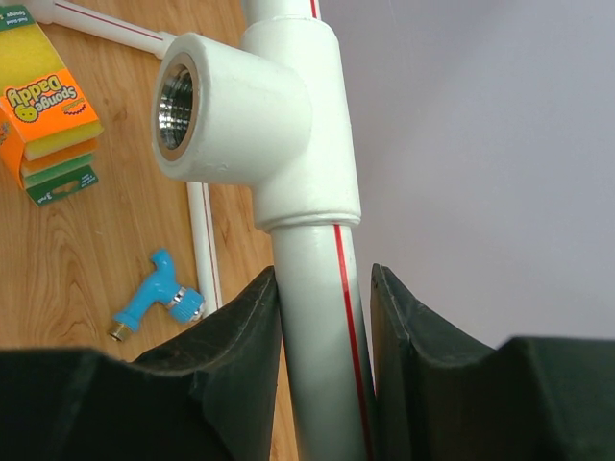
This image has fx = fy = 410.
[request] Give the depth of the spot at <335, 271> relative to the camera. Use cm.
[reply] 11.7 cm
[request] How much is the distance from the spot at <143, 228> to the spot at <211, 344>? Use cm.
[reply] 44.1 cm
[request] Need the farther of the spot at <63, 325> and the spot at <130, 218> from the camera.
[reply] the spot at <130, 218>
[request] Which is the far one, the spot at <593, 181> or the spot at <143, 228>?
[reply] the spot at <143, 228>
[request] How far away from the viewer does the spot at <605, 48> sit? Use cm.
[reply] 39.2 cm
